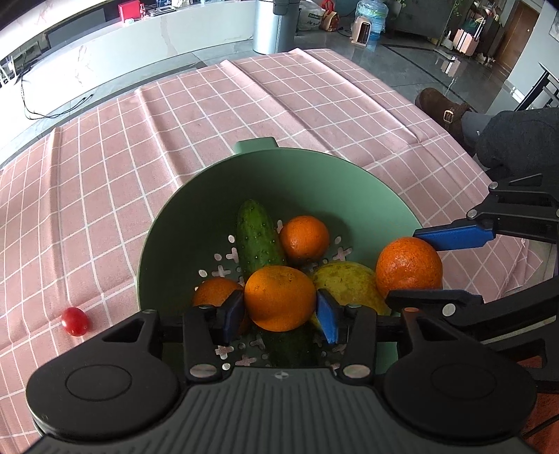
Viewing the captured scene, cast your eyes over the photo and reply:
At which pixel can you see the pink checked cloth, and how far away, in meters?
[139,139], 0.289 meters

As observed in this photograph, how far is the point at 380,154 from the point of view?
1.031ft

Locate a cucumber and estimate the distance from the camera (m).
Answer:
(256, 235), 0.191 m

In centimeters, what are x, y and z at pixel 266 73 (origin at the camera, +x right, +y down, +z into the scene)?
(-2.5, -27.8, 39.3)

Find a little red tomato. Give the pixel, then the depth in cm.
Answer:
(74, 321), 16.1 cm

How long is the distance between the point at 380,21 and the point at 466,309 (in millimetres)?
2406

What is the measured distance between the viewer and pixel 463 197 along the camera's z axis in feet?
0.99

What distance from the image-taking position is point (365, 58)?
1.42 m

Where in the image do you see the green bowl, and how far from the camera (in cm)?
(181,223), 17.0 cm

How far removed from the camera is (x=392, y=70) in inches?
54.69

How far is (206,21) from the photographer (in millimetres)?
1101

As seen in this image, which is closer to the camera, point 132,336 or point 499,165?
point 132,336

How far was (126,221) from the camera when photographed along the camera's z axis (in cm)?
23.2

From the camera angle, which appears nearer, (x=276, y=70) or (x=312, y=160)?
(x=312, y=160)

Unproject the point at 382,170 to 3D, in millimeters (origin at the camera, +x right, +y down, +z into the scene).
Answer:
(126, -78, 299)

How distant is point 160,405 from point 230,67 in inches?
19.11

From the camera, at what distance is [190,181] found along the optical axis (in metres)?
0.17

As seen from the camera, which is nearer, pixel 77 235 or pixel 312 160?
pixel 312 160

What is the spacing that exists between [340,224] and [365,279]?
0.07 meters

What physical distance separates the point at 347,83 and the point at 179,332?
0.47 meters

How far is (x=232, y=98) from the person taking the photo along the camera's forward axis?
0.35 m

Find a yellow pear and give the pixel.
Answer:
[349, 283]
